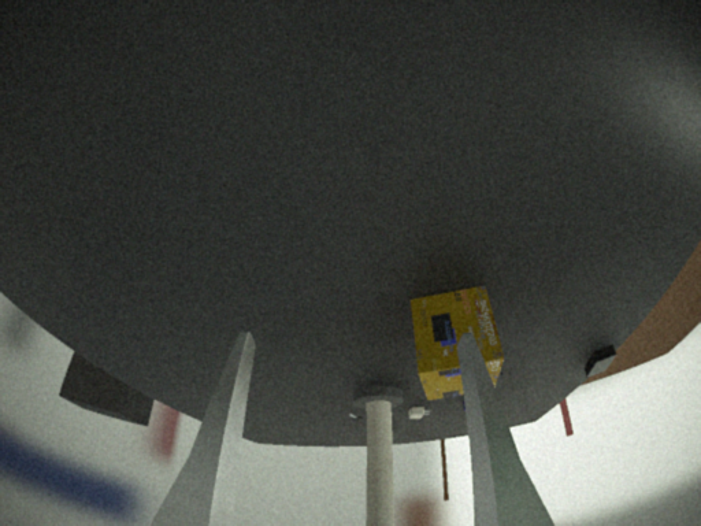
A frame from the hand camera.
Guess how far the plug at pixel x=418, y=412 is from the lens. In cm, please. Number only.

60.6

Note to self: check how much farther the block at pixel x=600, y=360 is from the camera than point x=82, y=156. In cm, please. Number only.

25.6

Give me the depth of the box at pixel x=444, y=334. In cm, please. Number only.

26.9

